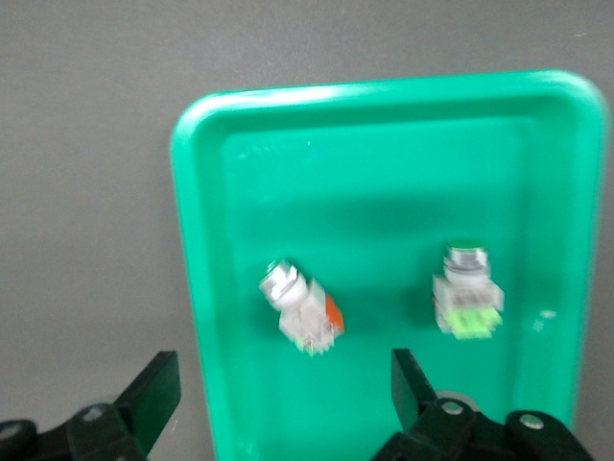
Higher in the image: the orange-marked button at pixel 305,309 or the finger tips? In the image, the orange-marked button at pixel 305,309 appears higher than the finger tips.
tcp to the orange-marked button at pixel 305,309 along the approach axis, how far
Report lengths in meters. I'd say 0.085 meters.
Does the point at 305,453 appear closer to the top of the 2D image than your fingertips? No.
